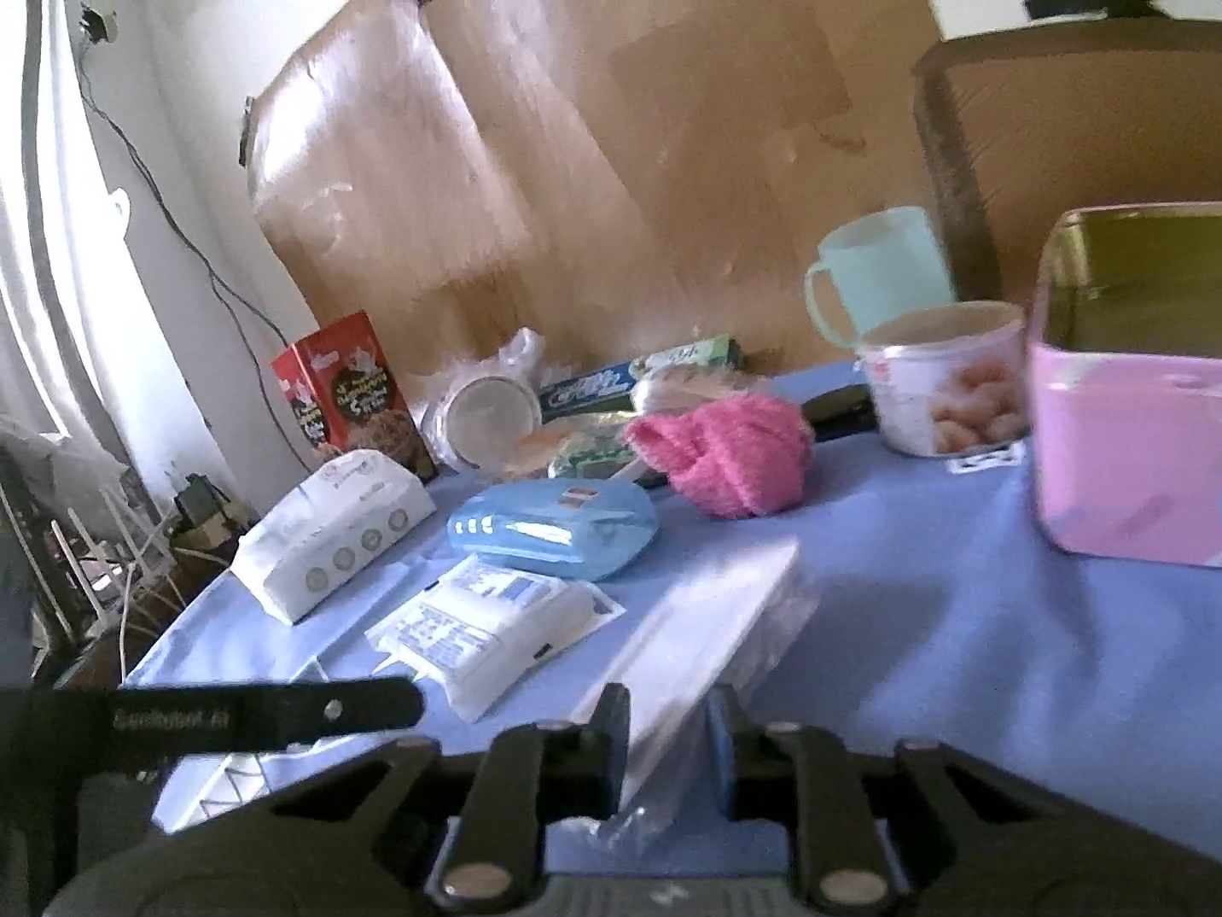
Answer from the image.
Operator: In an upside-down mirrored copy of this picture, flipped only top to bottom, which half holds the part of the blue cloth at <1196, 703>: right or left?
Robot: Right.
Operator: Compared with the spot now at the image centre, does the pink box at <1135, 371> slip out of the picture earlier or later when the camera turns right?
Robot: Later.
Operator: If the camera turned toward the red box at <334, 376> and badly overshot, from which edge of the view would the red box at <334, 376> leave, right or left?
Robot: Right.
